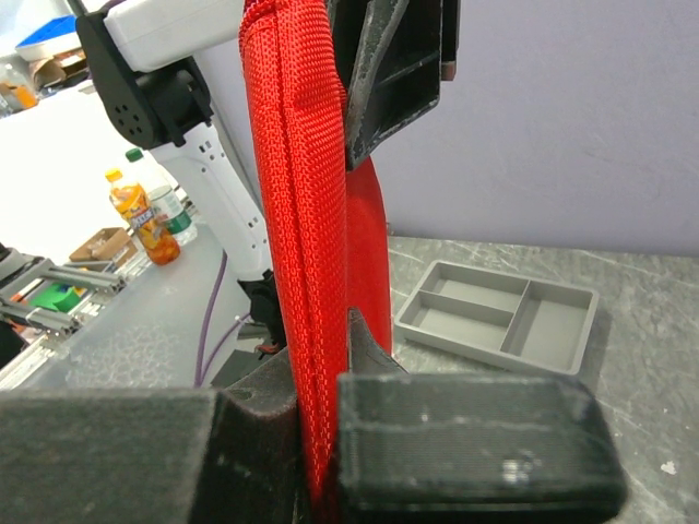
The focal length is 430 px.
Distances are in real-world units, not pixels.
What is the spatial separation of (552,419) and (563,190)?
68.5cm

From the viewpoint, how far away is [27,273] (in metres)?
0.923

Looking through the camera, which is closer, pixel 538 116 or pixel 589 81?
pixel 589 81

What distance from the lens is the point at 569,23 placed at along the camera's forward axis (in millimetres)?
509

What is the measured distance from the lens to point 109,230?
245.9 centimetres

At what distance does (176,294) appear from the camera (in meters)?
0.823

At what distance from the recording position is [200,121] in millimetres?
451

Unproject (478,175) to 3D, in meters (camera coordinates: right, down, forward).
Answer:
(0.194, -0.134, 0.685)

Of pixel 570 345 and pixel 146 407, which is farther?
pixel 570 345

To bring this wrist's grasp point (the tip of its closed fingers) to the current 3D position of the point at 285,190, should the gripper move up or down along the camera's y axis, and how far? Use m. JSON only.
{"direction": "up", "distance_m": 0.029}

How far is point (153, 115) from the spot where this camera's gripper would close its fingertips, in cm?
37.4

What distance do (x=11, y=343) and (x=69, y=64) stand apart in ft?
7.295

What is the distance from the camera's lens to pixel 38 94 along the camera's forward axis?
2236 mm

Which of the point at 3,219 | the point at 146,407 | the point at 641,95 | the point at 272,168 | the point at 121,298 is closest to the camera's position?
the point at 146,407

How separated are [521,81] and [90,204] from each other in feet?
8.120

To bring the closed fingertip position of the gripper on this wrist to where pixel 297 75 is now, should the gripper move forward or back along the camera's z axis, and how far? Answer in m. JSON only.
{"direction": "back", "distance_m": 0.072}

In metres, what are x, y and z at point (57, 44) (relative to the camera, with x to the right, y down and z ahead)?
(-1.656, -1.185, 2.341)

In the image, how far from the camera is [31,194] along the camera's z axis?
6.903ft

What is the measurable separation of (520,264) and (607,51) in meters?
0.308

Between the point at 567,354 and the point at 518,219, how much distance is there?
9.92 inches

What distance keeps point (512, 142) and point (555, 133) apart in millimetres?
59

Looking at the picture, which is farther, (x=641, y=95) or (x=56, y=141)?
(x=56, y=141)

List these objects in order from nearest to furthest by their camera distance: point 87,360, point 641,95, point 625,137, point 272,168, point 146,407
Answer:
point 146,407
point 272,168
point 641,95
point 625,137
point 87,360

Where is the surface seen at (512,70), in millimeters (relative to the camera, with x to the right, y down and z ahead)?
(207, -251, 568)

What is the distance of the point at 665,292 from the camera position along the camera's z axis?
1.859 feet

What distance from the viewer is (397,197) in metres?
0.786

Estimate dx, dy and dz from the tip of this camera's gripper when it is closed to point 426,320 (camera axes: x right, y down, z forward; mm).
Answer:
(103, 73, 477)
